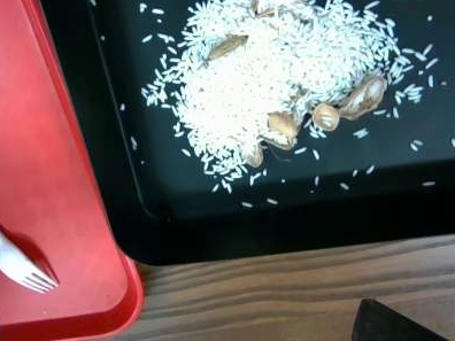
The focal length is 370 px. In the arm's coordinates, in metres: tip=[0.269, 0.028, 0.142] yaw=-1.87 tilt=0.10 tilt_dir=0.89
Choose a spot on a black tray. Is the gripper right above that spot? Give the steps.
Black tray: pixel (179, 224)
Going straight down, the gripper lands at: (198, 144)
Offset right in the image ≈ -0.010 m
Offset up in the image ≈ -0.058 m
Image right, in the arm's axes = (cos(yaw), sin(yaw)) = (cos(-1.87), sin(-1.87)) = (-0.295, -0.956)
Image up, in the arm's axes = (-sin(yaw), cos(yaw)) = (0.956, -0.295)
Move = offset right · image right + offset up · image up = -0.010 · (-0.295, -0.956) + (-0.058) · (0.956, -0.295) = (-0.052, 0.027) m
Target = tip + move = (0.269, 0.028) + (-0.052, 0.027) = (0.217, 0.055) m
Length of the move = √((-0.052)² + 0.027²) = 0.059 m
Lined up (within 0.02 m)? 0.059 ≥ 0.02, so no
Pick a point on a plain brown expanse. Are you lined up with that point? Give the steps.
Plain brown expanse: pixel (245, 322)
Going straight down, the gripper lands at: (198, 144)
Offset right in the image ≈ 0.040 m
Offset up in the image ≈ -0.144 m
Image right, in the arm's axes = (cos(yaw), sin(yaw)) = (cos(-1.87), sin(-1.87)) = (-0.295, -0.956)
Image up, in the arm's axes = (-sin(yaw), cos(yaw)) = (0.956, -0.295)
Move = offset right · image right + offset up · image up = 0.040 · (-0.295, -0.956) + (-0.144) · (0.956, -0.295) = (-0.149, 0.004) m
Target = tip + move = (0.269, 0.028) + (-0.149, 0.004) = (0.120, 0.032) m
Length of the move = √((-0.149)² + 0.004²) = 0.149 m
Lined up (within 0.02 m)? 0.149 ≥ 0.02, so no
